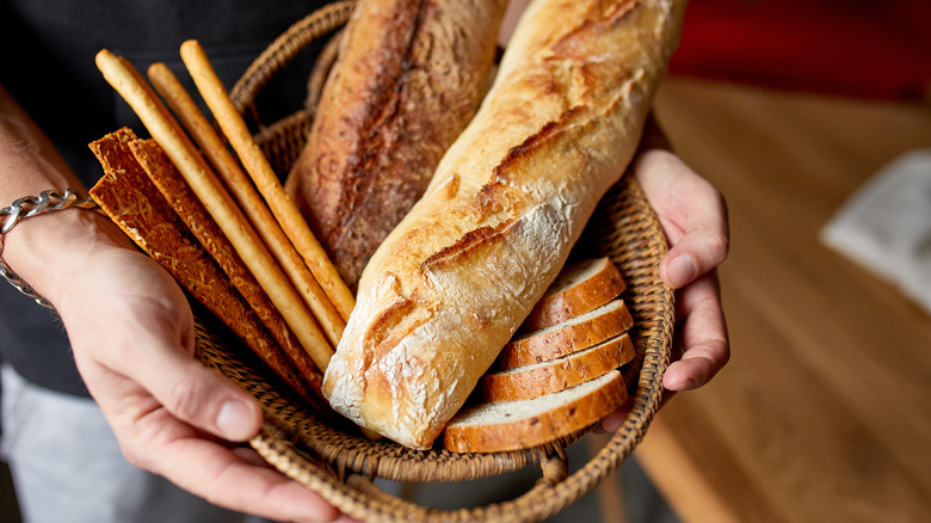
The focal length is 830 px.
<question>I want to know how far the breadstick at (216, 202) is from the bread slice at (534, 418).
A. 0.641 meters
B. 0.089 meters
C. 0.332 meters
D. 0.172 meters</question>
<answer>D. 0.172 meters</answer>
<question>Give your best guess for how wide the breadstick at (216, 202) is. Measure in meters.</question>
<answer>0.011 meters</answer>
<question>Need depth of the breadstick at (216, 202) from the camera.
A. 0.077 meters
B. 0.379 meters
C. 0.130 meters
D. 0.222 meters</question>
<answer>B. 0.379 meters</answer>
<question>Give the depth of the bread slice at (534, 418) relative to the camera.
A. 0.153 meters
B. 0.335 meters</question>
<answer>B. 0.335 meters</answer>
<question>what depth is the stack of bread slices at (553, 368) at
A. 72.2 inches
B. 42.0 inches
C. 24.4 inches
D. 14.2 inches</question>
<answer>D. 14.2 inches</answer>
